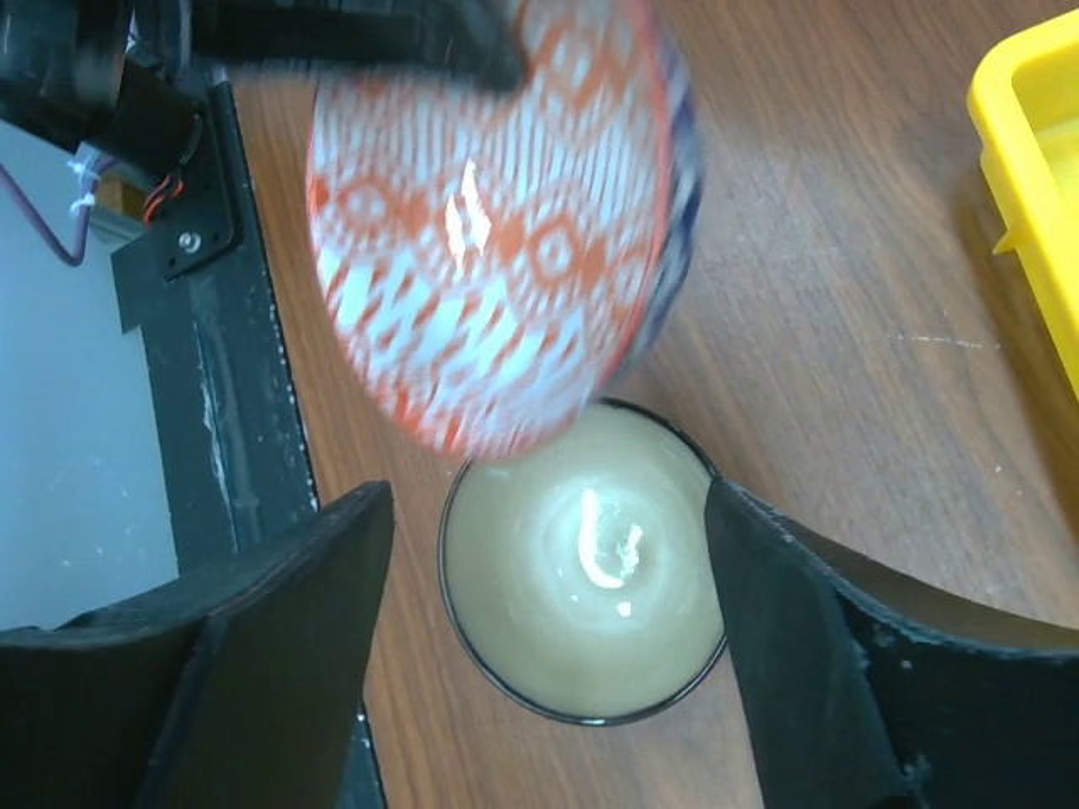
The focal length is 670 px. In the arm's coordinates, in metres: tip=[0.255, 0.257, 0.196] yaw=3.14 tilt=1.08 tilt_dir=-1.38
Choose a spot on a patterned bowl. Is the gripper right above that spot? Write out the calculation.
Patterned bowl: pixel (499, 240)
Spot straight below the gripper: (666, 512)
Gap right in the picture ≈ -0.022 m
Gap up in the picture ≈ 0.073 m
Picture right, in the arm's axes = (cos(yaw), sin(yaw)) = (cos(3.14), sin(3.14)) = (-1.000, 0.002)
Picture up, in the arm's axes = (-sin(yaw), cos(yaw)) = (-0.002, -1.000)
Move = gap right · picture right + gap up · picture up = -0.022 · (-1.000, 0.002) + 0.073 · (-0.002, -1.000) = (0.022, -0.073) m
Goal = tip + move = (0.255, 0.257) + (0.022, -0.073) = (0.277, 0.184) m
Distance to move = √(0.022² + (-0.073)²) = 0.076 m
Lined up (within 0.02 m)? 0.076 ≥ 0.02, so no
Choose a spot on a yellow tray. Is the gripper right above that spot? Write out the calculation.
Yellow tray: pixel (1024, 88)
Spot straight below the gripper: (666, 512)
Gap right in the picture ≈ 0.145 m
Gap up in the picture ≈ 0.157 m
Picture right, in the arm's axes = (cos(yaw), sin(yaw)) = (cos(3.14), sin(3.14)) = (-1.000, 0.002)
Picture up, in the arm's axes = (-sin(yaw), cos(yaw)) = (-0.002, -1.000)
Move = gap right · picture right + gap up · picture up = 0.145 · (-1.000, 0.002) + 0.157 · (-0.002, -1.000) = (-0.145, -0.157) m
Goal = tip + move = (0.255, 0.257) + (-0.145, -0.157) = (0.110, 0.100) m
Distance to move = √((-0.145)² + (-0.157)²) = 0.214 m
Lined up (within 0.02 m)? 0.214 ≥ 0.02, so no
